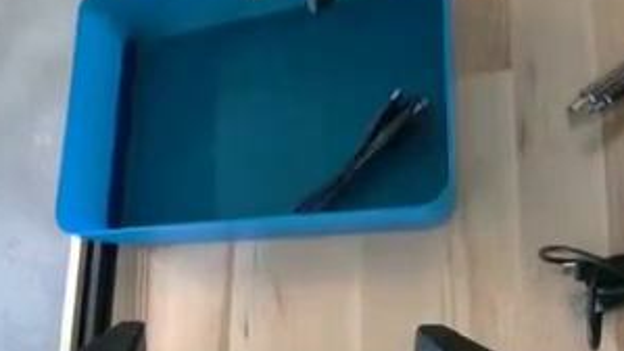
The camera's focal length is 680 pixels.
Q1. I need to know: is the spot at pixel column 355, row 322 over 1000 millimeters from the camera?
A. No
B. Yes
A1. A

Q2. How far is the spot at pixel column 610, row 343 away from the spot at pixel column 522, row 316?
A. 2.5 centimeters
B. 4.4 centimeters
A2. B

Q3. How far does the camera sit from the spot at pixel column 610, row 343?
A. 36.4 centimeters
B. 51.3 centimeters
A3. A

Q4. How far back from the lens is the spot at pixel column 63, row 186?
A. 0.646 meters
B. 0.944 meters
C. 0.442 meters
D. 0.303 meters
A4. C

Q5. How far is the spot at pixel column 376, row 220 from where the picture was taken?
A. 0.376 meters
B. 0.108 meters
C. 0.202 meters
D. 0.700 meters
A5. A

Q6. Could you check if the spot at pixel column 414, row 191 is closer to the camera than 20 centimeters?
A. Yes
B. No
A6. B

